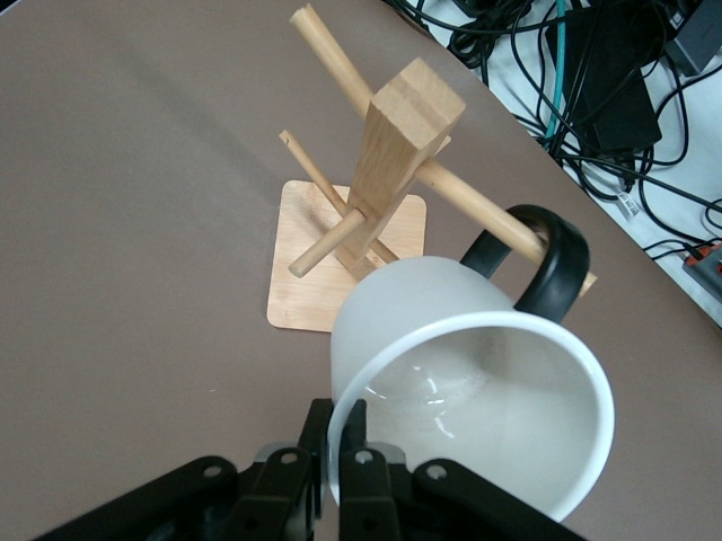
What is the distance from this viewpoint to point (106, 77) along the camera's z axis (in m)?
0.48

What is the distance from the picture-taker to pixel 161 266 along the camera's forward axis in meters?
0.46

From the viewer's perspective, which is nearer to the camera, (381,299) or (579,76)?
(381,299)

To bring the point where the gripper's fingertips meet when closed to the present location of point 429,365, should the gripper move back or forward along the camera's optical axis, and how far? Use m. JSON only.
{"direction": "forward", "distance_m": 0.060}

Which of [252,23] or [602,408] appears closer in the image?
[602,408]

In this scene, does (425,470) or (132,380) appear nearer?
(425,470)

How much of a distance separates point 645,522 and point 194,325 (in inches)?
21.22

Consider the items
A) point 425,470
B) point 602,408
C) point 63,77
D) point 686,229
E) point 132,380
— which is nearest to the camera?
point 425,470

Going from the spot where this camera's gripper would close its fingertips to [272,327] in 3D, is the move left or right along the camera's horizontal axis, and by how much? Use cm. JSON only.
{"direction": "left", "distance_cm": 8.7}

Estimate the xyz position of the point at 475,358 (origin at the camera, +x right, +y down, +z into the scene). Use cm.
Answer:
(5.6, 4.2, 22.1)

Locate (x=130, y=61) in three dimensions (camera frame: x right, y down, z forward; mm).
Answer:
(-261, -239, 482)

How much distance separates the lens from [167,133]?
477 mm

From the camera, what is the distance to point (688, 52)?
53.2 centimetres

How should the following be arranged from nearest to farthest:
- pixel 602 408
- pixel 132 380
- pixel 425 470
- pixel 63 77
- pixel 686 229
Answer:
pixel 425 470
pixel 602 408
pixel 132 380
pixel 63 77
pixel 686 229

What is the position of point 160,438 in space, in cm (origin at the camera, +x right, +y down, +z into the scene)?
(-20.6, 16.6, 44.0)

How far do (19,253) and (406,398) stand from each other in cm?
44.7

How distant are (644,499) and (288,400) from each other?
1.352ft

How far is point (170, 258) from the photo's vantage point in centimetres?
46.2

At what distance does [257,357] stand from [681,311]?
495 millimetres

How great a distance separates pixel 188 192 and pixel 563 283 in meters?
0.43

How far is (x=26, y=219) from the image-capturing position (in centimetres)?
45.1

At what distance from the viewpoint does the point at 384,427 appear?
206 millimetres

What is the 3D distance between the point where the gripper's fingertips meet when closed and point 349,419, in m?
0.03

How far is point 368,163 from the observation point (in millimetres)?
195

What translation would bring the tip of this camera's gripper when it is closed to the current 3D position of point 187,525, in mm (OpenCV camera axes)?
(-32, -2, -59)

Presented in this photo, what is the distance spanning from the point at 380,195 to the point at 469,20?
43.9 centimetres

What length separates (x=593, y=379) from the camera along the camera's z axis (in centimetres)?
14.2
